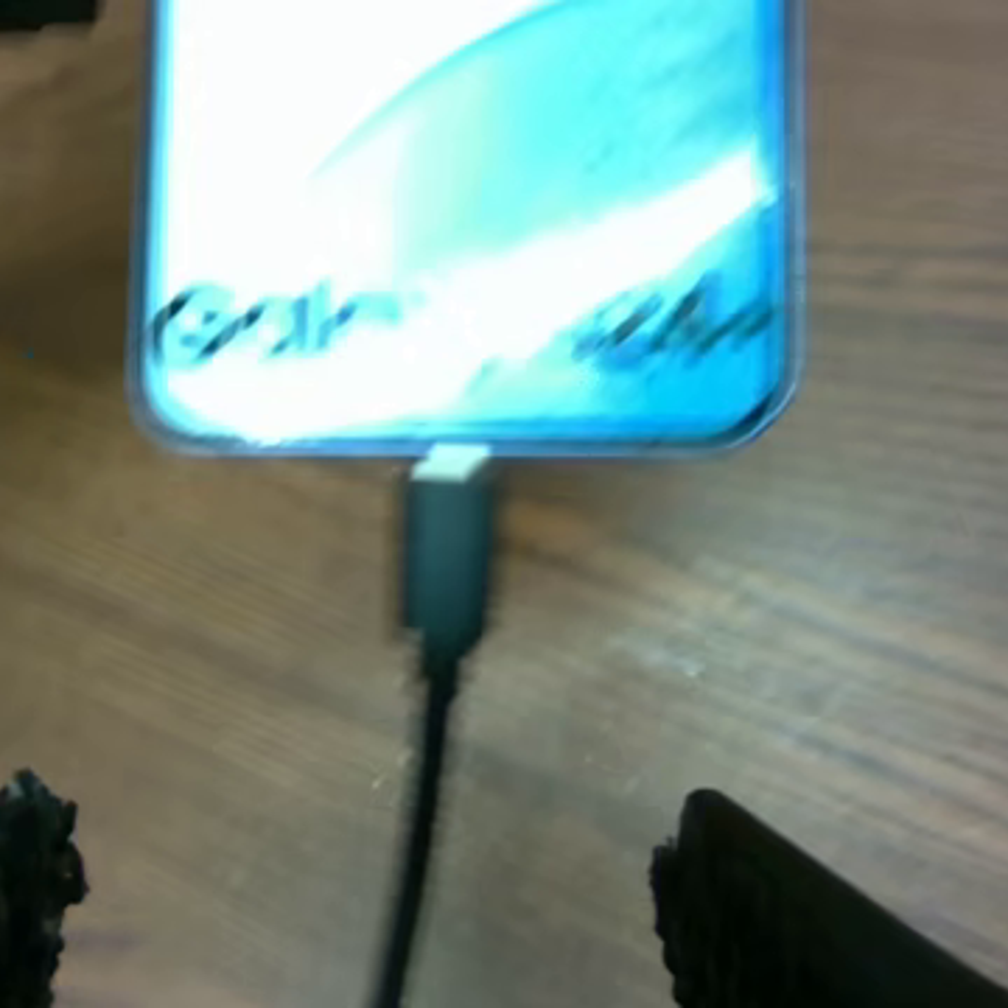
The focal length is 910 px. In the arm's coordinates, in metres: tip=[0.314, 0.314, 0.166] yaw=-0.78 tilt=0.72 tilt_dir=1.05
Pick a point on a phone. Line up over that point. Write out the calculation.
Phone: pixel (469, 214)
Where the gripper would land: (521, 780)
Gap right in the picture: about 0.012 m (measured in the arm's xy plane; from this camera angle, the point appears left of the landing spot)
Gap up in the picture: about 0.066 m
Picture right, in the arm's axes = (cos(yaw), sin(yaw)) = (cos(-0.78), sin(-0.78)) = (0.711, -0.703)
Picture up, in the arm's axes = (-sin(yaw), cos(yaw)) = (0.703, 0.711)
Move = gap right * picture right + gap up * picture up = 0.012 * (0.711, -0.703) + 0.066 * (0.703, 0.711) = (0.055, 0.038) m
Goal = tip + move = (0.314, 0.314) + (0.055, 0.038) = (0.369, 0.352) m
Length of the move = sqrt(0.055^2 + 0.038^2) = 0.067 m
Already lined up (within 0.02 m)? 0.067 >= 0.02, so no
